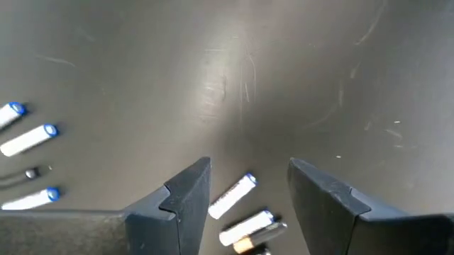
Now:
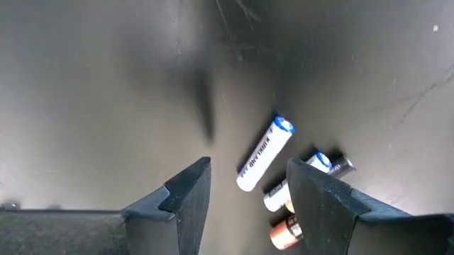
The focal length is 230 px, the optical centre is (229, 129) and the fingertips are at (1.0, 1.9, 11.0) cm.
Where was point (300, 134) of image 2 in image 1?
[259, 190]
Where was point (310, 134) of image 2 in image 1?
[266, 195]
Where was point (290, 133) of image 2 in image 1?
[254, 184]
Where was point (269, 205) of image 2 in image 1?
[222, 240]
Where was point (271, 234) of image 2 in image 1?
out of view
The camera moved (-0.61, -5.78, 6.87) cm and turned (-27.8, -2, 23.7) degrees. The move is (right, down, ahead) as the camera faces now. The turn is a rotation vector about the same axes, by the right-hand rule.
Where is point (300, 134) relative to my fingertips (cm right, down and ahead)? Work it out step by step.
Match in image 1: (259, 190)
Lens distortion: small
Corrected for the turn = (259, 190) rotated by (27.8, 2, -23.7) degrees = (266, 60)
Parallax in y = 60 - 134 = -74 px
Pixels from centre = 60 - 129 = -69 px
Depth = (focal length * move down - pixels from centre * move ahead) / parallax = (230 * (-5.78) - (-69) * 6.87) / (-74) = (-1329.4 - (-474.03)) / (-74) = -855.37 / (-74) = 11.6 cm
Right of the camera = (x - centre x) * depth / focal length = (300 - 229) * 11.6 / 230 = 3.6 cm
Down from the camera = (y - centre y) * depth / focal length = (134 - 129) * 11.6 / 230 = 0.3 cm
Offset = (right, down, depth) - fingertips = (3.6, 0.3, 11.6) - (1.0, 1.9, 11.0) = (2.6, -1.6, 0.6) cm
Is that point where the fingertips would close? maybe
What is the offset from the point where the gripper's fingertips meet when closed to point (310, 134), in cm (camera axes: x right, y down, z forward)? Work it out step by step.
Match in image 1: (266, 195)
Lens distortion: small
Corrected for the turn = (266, 195) rotated by (27.8, 2, -23.7) degrees = (274, 62)
Parallax in y = 62 - 134 = -72 px
Pixels from centre = 62 - 129 = -67 px
Depth = (focal length * move down - pixels from centre * move ahead) / parallax = (230 * (-5.78) - (-67) * 6.87) / (-72) = (-1329.4 - (-460.29)) / (-72) = -869.11 / (-72) = 12.1 cm
Right of the camera = (x - centre x) * depth / focal length = (310 - 229) * 12.1 / 230 = 4.3 cm
Down from the camera = (y - centre y) * depth / focal length = (134 - 129) * 12.1 / 230 = 0.3 cm
Offset = (right, down, depth) - fingertips = (4.3, 0.3, 12.1) - (1.0, 1.9, 11.0) = (3.3, -1.6, 1.1) cm
Is that point where the fingertips would close? no
